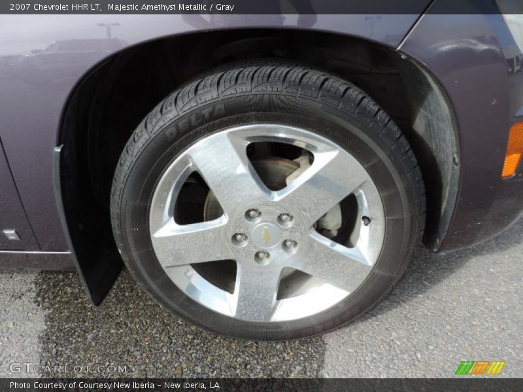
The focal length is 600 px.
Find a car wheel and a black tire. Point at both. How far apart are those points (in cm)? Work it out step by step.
Car wheel: at (268, 203), depth ~ 119.0 cm
Black tire: at (268, 106), depth ~ 113.2 cm
Offset in the image plane ~ 18.4 cm
Depth offset = 119.0 - 113.2 = 5.8 cm
Total distance = sqrt(offset in the image plane**2 + depth offset**2) = sqrt(18.4**2 + 5.8**2) = 19.3 cm
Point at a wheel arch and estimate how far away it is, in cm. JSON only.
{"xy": [166, 72], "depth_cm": 137.3}
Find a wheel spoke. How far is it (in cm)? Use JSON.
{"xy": [323, 184], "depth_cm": 118.7}
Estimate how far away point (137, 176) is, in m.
1.17
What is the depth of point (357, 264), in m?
1.25
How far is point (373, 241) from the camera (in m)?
1.25
